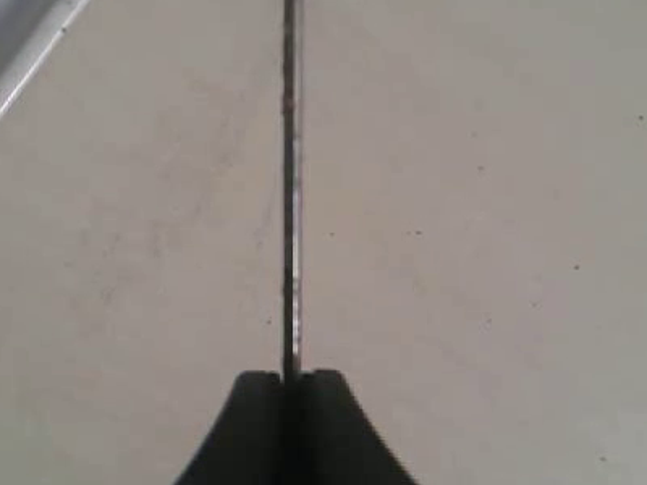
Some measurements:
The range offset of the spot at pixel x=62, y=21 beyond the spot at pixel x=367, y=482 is 0.138 m.
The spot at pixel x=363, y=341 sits 0.244 m from the camera.
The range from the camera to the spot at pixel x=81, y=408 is 0.235 m.
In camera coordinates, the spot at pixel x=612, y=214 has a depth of 0.252 m.
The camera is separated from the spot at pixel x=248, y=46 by 0.237 m.
